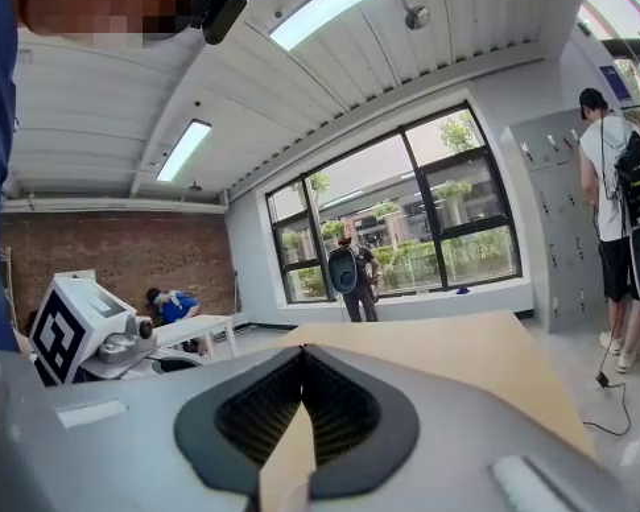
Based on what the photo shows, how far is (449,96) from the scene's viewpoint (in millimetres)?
1619

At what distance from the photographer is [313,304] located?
308.4 centimetres

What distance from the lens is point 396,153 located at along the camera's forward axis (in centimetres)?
227.3

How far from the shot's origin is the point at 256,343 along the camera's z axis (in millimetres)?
2843

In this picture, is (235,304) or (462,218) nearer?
(462,218)

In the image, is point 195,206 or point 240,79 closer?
point 240,79

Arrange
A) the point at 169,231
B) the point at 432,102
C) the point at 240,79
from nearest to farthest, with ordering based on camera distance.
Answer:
the point at 240,79
the point at 432,102
the point at 169,231

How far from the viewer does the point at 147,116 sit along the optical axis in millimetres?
1272

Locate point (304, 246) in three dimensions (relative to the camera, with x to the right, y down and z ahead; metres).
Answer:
(-0.255, -0.161, 3.201)

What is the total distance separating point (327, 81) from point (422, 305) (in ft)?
8.304

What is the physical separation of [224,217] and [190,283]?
1535 millimetres

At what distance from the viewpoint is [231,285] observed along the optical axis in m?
3.721

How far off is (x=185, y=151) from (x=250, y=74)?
970mm

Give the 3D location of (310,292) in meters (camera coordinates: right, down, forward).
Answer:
(-0.148, 0.595, 3.231)

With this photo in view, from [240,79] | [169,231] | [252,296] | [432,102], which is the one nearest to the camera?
[240,79]

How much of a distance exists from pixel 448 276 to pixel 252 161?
3107 mm

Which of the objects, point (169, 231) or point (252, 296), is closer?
point (169, 231)

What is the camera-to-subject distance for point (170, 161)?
65.41 inches

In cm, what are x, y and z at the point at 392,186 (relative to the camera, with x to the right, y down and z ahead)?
(92.1, -86.5, 236.3)

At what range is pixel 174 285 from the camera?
110.77 inches

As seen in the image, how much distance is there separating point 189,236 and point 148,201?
0.961 metres

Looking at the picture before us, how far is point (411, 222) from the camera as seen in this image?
7.541 ft

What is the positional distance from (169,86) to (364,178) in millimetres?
2401
